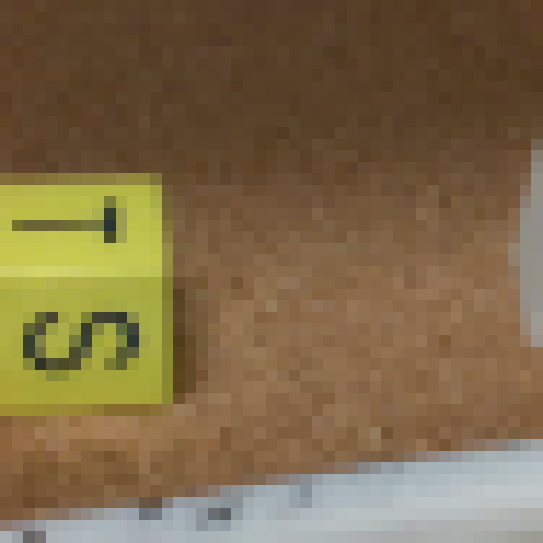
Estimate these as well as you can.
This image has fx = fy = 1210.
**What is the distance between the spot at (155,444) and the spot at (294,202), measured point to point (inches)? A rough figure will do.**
About 4 in.

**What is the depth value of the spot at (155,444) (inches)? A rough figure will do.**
9 in, roughly.

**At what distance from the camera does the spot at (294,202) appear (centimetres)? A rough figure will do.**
31 cm from the camera.

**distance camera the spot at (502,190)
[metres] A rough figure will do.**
The spot at (502,190) sits about 0.32 m away.

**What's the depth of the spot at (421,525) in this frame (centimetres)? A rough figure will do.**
24 cm, roughly.

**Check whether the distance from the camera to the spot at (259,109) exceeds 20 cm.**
Yep.

